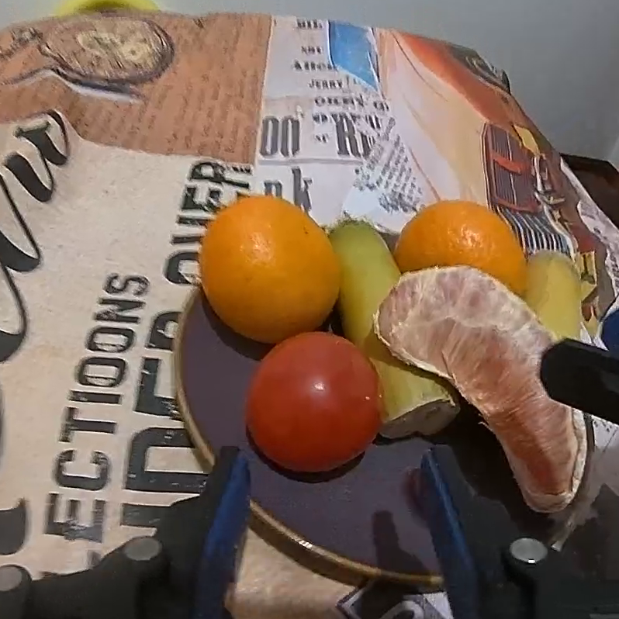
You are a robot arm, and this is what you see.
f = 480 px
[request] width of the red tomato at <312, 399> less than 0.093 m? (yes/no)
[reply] Yes
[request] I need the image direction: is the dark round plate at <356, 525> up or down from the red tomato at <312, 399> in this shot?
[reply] Down
